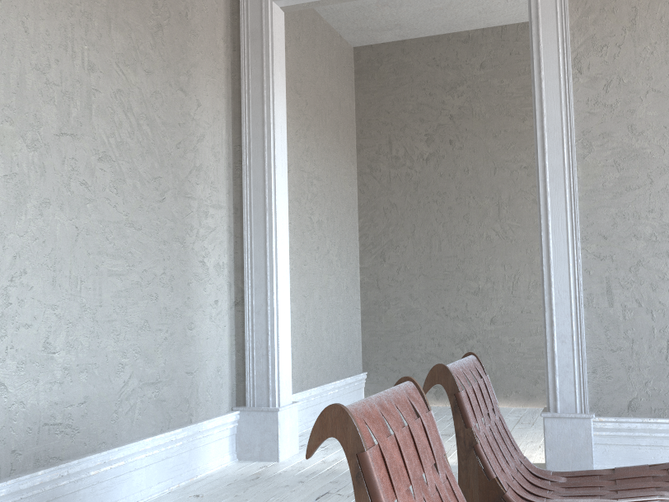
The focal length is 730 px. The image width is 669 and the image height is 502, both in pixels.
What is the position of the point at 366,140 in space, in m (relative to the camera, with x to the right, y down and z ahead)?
(0.29, -1.02, 6.72)

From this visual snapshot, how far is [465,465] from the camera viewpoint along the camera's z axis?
2.05 metres

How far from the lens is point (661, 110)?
144 inches

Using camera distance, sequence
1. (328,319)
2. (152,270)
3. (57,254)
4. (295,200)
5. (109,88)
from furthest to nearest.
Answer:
(328,319)
(295,200)
(152,270)
(109,88)
(57,254)

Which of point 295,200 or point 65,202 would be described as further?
point 295,200

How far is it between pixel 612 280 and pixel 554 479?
5.40 feet

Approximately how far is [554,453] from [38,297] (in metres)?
2.56

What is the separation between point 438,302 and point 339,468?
8.68 feet

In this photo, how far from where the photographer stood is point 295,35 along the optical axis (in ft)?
18.2

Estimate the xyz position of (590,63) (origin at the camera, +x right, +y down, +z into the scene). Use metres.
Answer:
(1.35, -0.99, 3.80)

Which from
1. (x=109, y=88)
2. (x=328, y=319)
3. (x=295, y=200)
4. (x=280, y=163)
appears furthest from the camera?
(x=328, y=319)

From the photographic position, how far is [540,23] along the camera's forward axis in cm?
388

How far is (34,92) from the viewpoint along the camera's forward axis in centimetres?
298

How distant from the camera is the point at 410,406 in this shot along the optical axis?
162 cm

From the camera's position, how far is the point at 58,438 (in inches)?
118

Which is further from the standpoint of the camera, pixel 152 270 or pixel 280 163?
pixel 280 163

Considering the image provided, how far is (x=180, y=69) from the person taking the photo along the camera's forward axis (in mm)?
4011

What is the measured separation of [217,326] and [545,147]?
6.84 ft

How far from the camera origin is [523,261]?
615 centimetres

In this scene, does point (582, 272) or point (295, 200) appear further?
point (295, 200)

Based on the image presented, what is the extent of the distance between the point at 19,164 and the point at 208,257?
144 centimetres

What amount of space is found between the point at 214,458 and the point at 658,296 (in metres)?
2.53

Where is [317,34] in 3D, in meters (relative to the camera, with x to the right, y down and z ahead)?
(-0.14, -1.77, 5.98)
